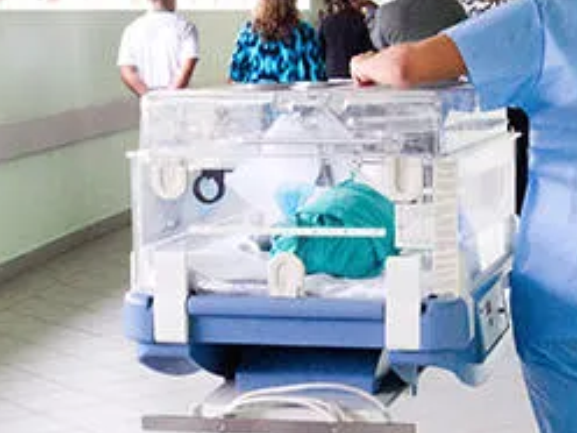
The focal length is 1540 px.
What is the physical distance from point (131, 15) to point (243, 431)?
9153mm

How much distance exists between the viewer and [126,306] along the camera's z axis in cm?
259

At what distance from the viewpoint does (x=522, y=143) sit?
19.6 ft

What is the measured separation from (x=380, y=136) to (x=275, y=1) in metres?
4.28

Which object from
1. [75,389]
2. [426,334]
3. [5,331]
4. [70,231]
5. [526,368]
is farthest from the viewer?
[70,231]

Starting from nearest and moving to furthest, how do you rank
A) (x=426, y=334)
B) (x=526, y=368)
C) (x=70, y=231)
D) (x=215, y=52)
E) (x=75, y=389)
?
(x=426, y=334) → (x=526, y=368) → (x=75, y=389) → (x=70, y=231) → (x=215, y=52)

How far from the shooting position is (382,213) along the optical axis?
2.57 m

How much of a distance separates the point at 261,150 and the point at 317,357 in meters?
0.41

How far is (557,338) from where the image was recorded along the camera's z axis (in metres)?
2.81

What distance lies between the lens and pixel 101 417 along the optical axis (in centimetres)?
559

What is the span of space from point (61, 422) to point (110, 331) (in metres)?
1.69

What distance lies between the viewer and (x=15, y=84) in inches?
351

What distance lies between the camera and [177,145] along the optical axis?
110 inches

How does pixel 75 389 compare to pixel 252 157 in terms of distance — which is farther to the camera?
pixel 75 389

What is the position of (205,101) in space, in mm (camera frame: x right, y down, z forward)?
(-154, -215, 2878)

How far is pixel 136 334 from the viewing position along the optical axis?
258 cm

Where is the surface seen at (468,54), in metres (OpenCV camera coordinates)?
(0.32, -0.28, 2.71)

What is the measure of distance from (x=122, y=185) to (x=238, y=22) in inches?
184

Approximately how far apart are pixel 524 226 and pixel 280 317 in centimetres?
64

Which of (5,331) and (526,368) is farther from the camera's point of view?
(5,331)

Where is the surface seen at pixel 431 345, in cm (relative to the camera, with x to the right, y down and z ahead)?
(22, 20, 239)

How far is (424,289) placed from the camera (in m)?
2.44

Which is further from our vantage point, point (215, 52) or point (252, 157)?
point (215, 52)
